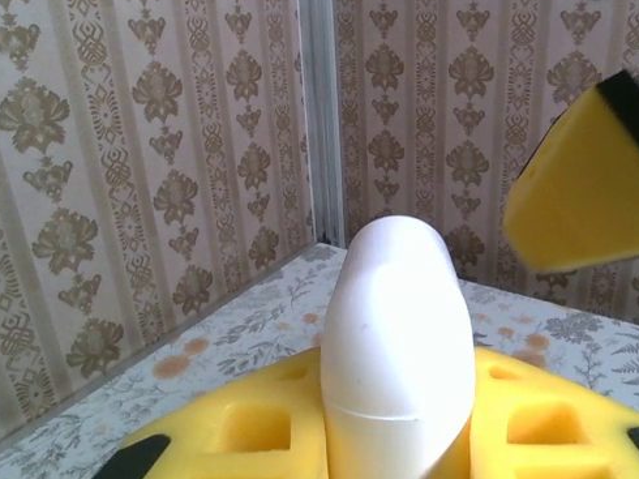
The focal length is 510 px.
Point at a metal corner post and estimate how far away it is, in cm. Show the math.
Position in the image: (324, 95)
Edge pixels: (301, 62), (335, 60)
Span in pixels = √((335 - 301)² + (62 - 60)²) = 34 px
Real span ≈ 5.5 cm
Distance = focal length · real span / span in pixels = 510 · 5.5 / 34 = 82.5 cm
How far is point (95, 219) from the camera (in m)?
0.564
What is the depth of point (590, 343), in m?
0.609
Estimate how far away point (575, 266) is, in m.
0.140
